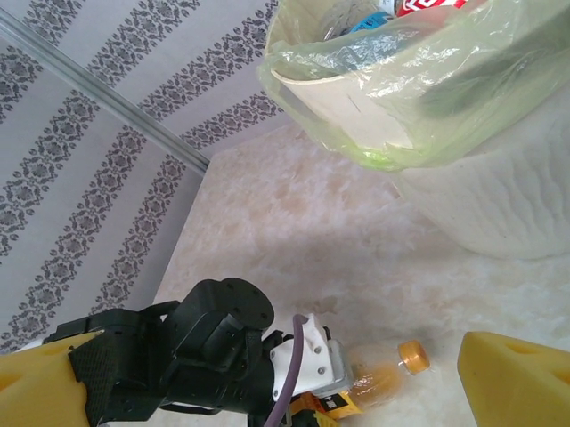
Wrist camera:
How far is the orange cap from me, looking through this camera?
I'd estimate 34.8 centimeters.

How much should the hand move in the plane normal to the approach direction to point right at the orange cap?
12.8 centimeters to the right and 20.0 centimeters down in the end effector's frame.

